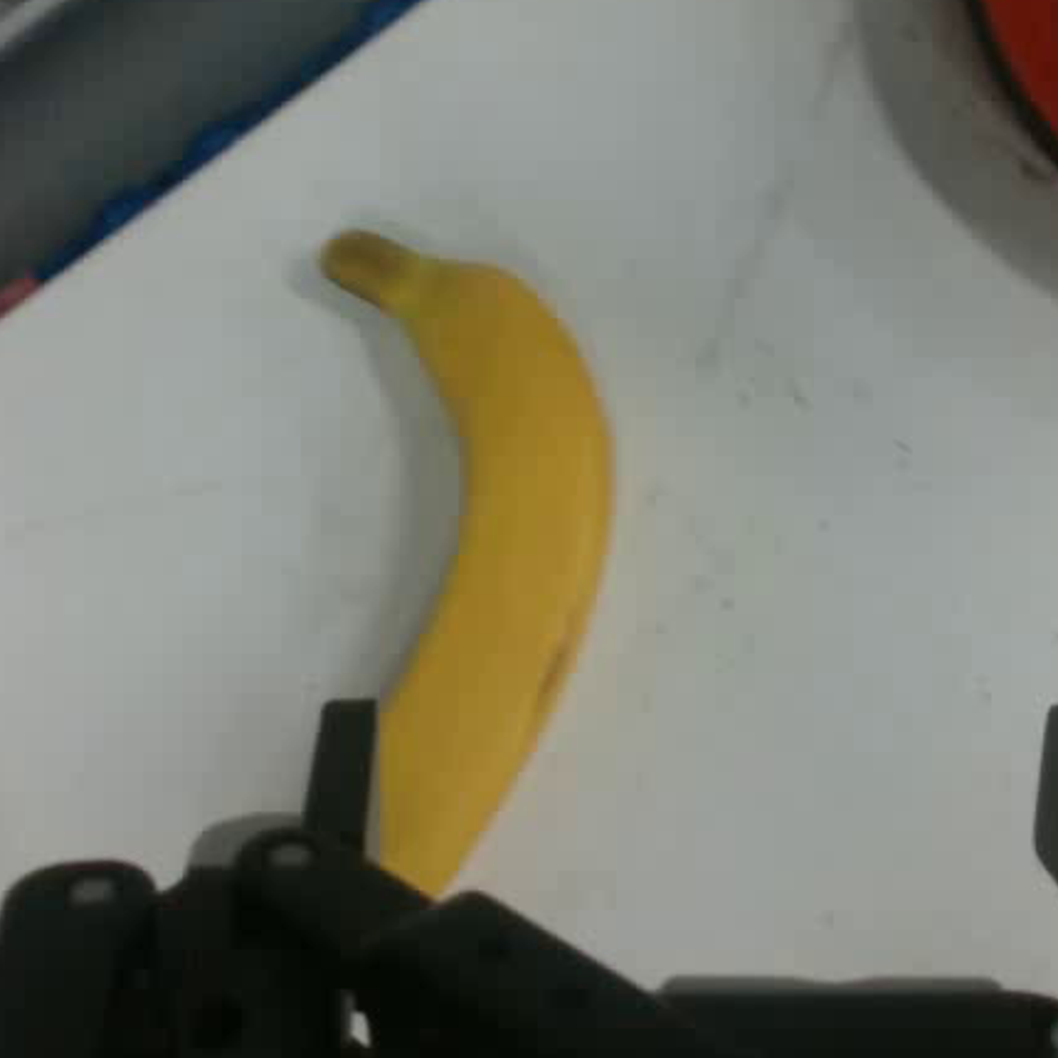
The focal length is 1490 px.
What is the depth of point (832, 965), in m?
0.379
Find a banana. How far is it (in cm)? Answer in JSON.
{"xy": [499, 553], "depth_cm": 38.2}
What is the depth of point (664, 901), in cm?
38.4
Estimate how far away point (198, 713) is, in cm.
40.2
